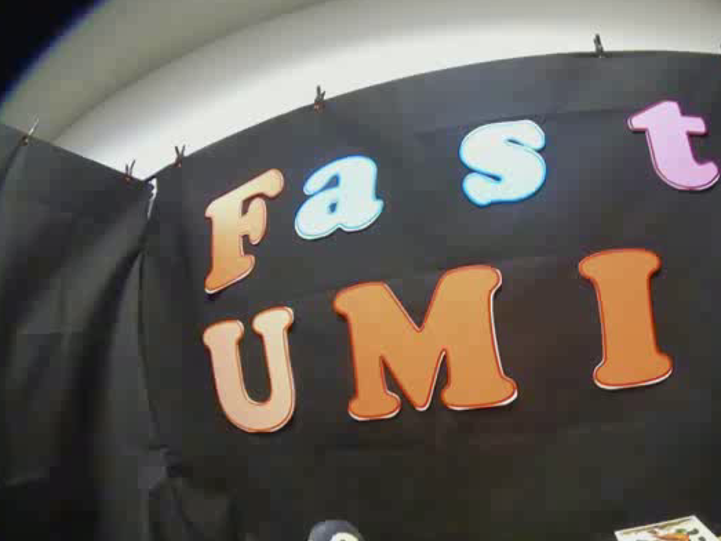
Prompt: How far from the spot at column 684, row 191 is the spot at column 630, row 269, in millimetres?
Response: The Euclidean distance from the spot at column 630, row 269 to the spot at column 684, row 191 measures 250 mm.

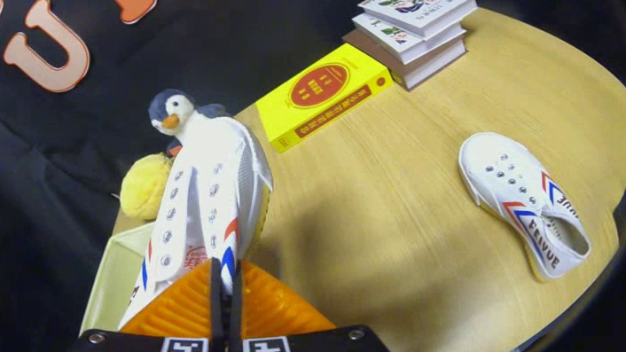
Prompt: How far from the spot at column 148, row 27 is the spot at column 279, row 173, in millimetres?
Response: The Euclidean distance from the spot at column 279, row 173 to the spot at column 148, row 27 measures 553 mm.

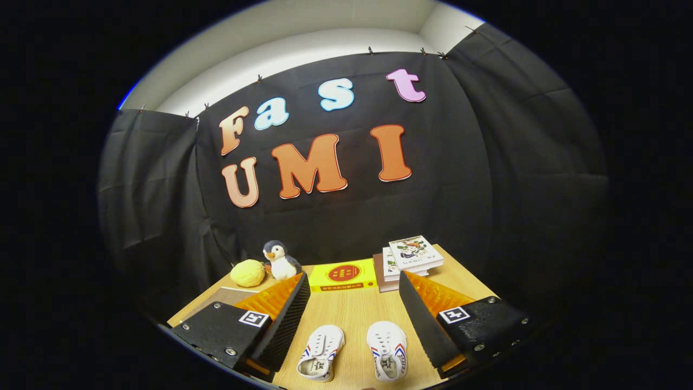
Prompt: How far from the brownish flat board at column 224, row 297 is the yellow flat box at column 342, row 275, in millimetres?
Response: The Euclidean distance from the yellow flat box at column 342, row 275 to the brownish flat board at column 224, row 297 measures 543 mm.

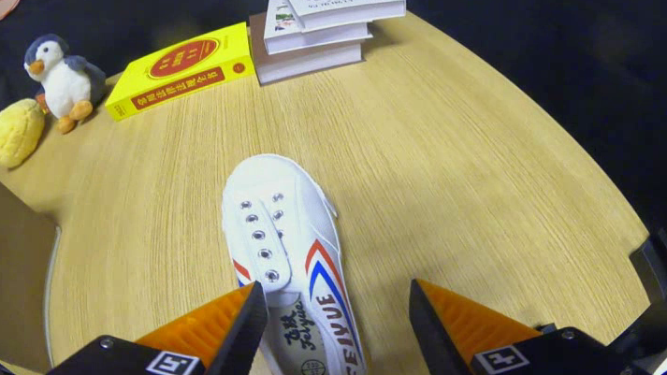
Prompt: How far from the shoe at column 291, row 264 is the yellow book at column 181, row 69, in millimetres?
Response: The Euclidean distance from the yellow book at column 181, row 69 to the shoe at column 291, row 264 measures 421 mm.

